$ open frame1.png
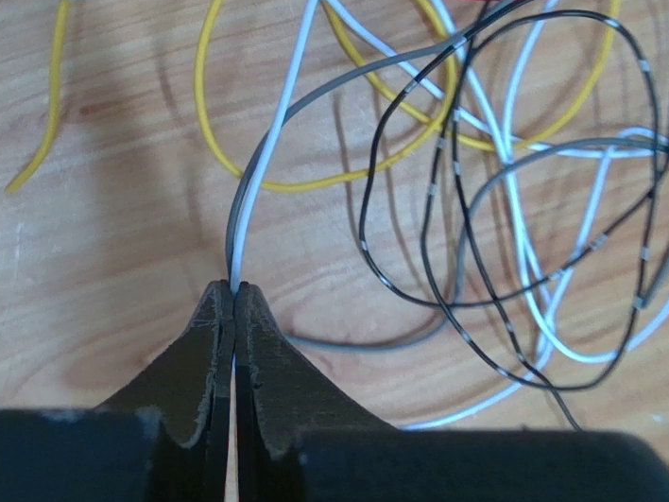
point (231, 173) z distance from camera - 148 mm.
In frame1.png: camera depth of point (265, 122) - 146 mm.
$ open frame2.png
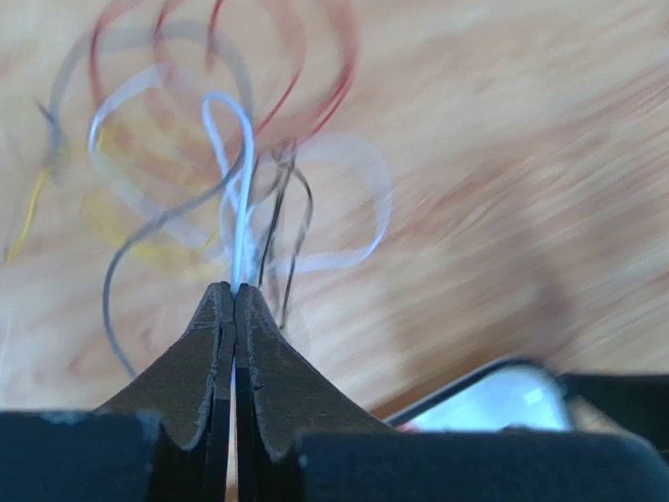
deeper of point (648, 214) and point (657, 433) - Point (648, 214).
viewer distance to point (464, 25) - 399 mm.
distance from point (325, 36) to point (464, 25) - 95 mm.
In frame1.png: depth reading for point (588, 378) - 205 mm.
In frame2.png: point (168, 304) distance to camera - 337 mm.
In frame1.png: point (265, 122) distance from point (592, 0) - 87 mm.
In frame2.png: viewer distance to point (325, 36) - 362 mm.
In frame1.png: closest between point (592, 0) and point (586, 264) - Point (592, 0).
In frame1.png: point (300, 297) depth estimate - 166 mm.
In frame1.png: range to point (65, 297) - 148 mm.
